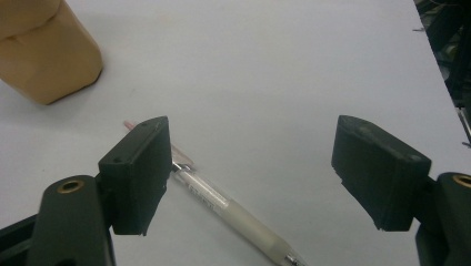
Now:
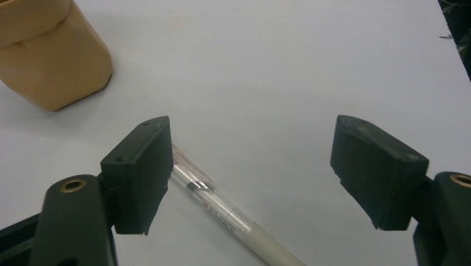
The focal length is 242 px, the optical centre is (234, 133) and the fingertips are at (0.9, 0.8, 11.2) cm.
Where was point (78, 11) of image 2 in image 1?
[68, 9]
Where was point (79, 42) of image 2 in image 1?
[69, 38]
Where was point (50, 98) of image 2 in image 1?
[42, 91]
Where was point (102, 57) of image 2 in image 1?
[93, 53]
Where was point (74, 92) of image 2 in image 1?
[66, 86]
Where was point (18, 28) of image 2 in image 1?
[10, 23]
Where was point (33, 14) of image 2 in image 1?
[25, 10]
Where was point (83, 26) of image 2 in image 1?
[73, 23]
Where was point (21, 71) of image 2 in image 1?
[14, 65]
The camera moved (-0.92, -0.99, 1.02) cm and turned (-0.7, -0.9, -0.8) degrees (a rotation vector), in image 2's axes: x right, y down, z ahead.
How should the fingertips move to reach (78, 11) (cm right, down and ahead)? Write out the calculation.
Same point in image 1: (68, 9)
Lens distortion: small
Corrected for the turn = (68, 9) rotated by (0.7, 0.9, 0.8) degrees = (74, 4)
Parallax in y = 4 − 11 = -7 px, too small to triangulate
Estimated depth ≈ 15.5 cm
Right of the camera = (x − centre x) × depth / focal length = (78 − 234) × 15.5 / 242 = -10.0 cm
Down from the camera = (y − centre y) × depth / focal length = (11 − 133) × 15.5 / 242 = -7.8 cm
From the fingertips = (right, down, depth) − fingertips = (-10.0, -7.8, 15.5) − (0.9, 0.8, 11.2) = (-10.9, -8.6, 4.3) cm
Between the fingers? no
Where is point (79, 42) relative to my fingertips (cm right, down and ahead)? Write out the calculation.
Same point in image 1: (69, 38)
Lens distortion: small
Corrected for the turn = (69, 38) rotated by (0.7, 0.9, 0.8) degrees = (75, 33)
Parallax in y = 33 − 42 = -9 px, too small to triangulate
Estimated depth ≈ 15.6 cm
Right of the camera ≈ -10.1 cm
Down from the camera ≈ -6.0 cm
From the fingertips = (right, down, depth) − fingertips = (-10.1, -6.0, 15.6) − (0.9, 0.8, 11.2) = (-11.0, -6.8, 4.4) cm
Between the fingers? no
